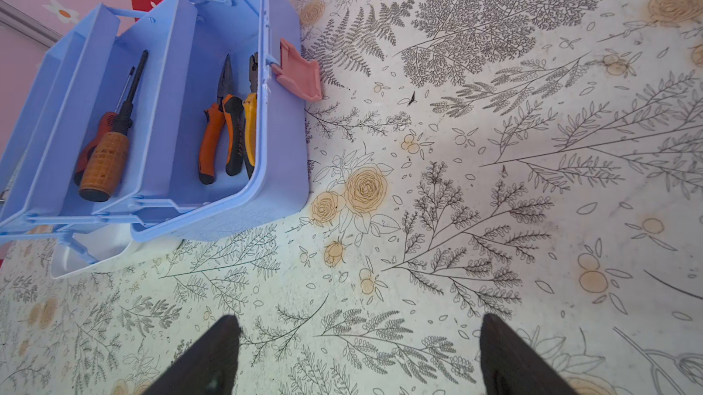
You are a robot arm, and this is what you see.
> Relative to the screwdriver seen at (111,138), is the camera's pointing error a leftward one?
no
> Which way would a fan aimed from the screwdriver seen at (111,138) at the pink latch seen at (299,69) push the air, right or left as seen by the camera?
right
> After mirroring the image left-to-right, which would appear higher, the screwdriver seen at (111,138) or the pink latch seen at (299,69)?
the pink latch
